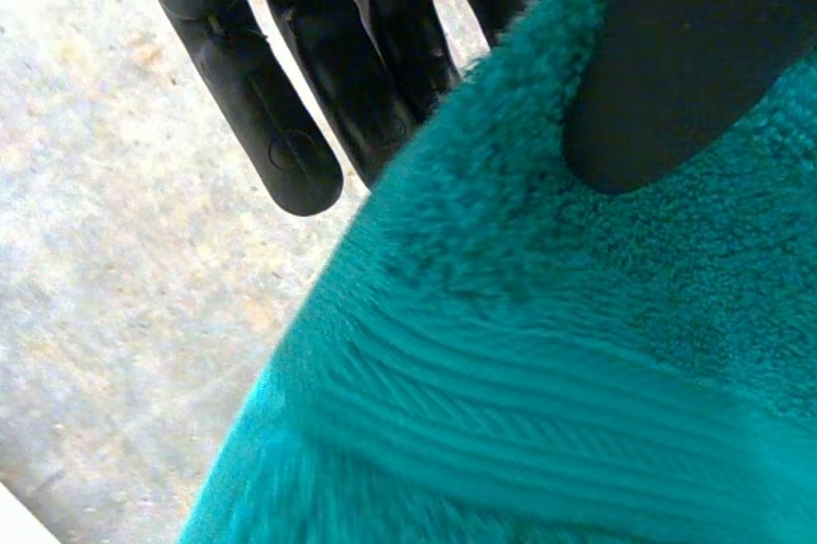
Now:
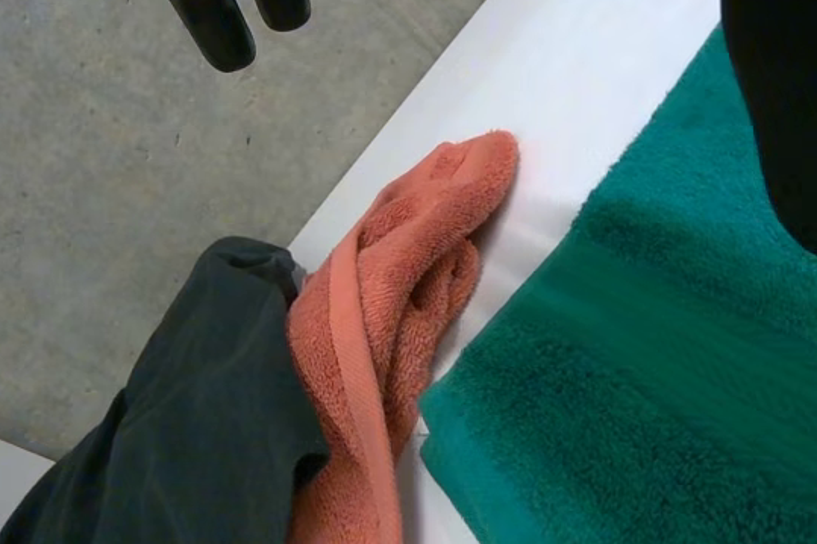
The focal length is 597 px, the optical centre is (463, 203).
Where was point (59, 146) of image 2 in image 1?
[208, 256]
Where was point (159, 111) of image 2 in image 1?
[304, 244]
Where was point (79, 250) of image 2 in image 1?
[189, 357]
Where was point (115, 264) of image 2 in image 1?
[215, 378]
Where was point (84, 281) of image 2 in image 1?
[182, 387]
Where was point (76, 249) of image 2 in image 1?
[187, 355]
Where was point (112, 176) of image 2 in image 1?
[243, 294]
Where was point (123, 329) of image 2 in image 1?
[199, 445]
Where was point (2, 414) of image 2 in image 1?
[59, 503]
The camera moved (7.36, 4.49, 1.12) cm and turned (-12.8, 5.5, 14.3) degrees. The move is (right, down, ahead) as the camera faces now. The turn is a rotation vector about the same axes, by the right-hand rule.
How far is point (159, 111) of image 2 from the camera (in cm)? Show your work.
Match in image 1: (304, 244)
Lens distortion: small
Without the rotation = (304, 244) rotated by (12.8, -5.5, -14.3) degrees = (240, 157)
Disparity in x = 240 - 159 = 81 px
Pixels from centre = 240 - 463 = -223 px
Depth = (focal length × move right - pixels from centre × move ahead) / disparity = (597 × 7.36 - (-223) × 1.12) / 81 = (4393.92 - (-249.76)) / 81 = 4643.68 / 81 = 57.3 cm
